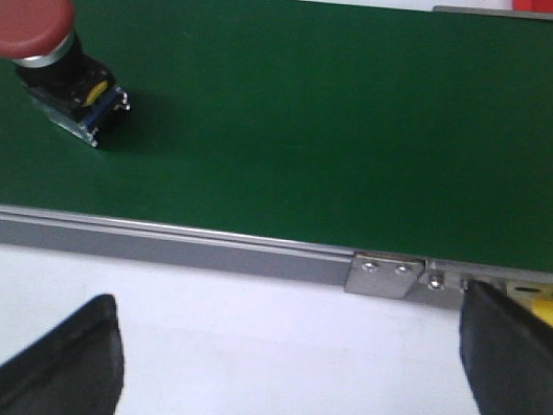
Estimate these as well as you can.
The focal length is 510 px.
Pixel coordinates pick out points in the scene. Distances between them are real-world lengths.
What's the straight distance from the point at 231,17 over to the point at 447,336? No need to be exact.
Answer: About 22 cm apart.
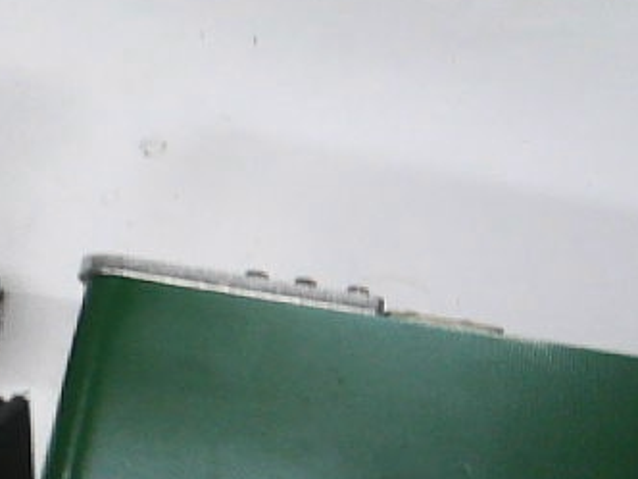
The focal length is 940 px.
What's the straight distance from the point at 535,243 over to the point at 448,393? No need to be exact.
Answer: About 11 cm apart.
